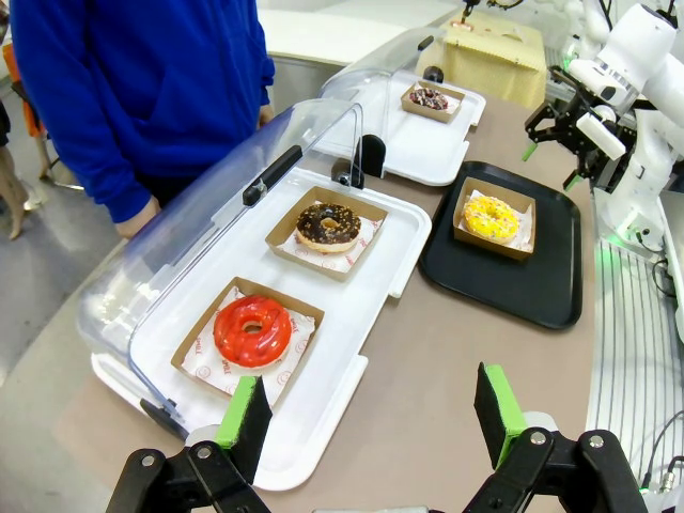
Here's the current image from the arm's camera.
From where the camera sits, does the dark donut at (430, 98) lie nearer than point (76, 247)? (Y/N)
Y
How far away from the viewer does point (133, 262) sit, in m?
It's about 0.31m away.
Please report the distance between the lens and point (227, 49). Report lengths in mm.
That's 571mm.
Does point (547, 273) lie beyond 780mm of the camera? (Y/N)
N
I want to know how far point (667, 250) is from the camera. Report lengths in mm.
It's roughly 742mm from the lens.
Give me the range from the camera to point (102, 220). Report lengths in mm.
Close to 1823mm.
